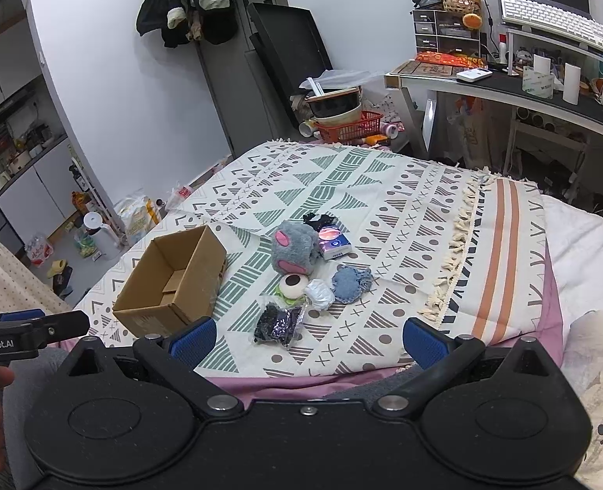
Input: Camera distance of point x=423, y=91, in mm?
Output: approximately 960 mm
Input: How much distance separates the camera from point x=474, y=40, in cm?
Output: approximately 60.8 cm
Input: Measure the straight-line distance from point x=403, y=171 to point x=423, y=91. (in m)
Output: approximately 0.575 m
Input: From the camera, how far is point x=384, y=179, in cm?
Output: approximately 64.3 cm
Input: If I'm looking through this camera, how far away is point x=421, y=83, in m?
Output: approximately 0.574 m
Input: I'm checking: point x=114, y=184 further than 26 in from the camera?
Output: yes
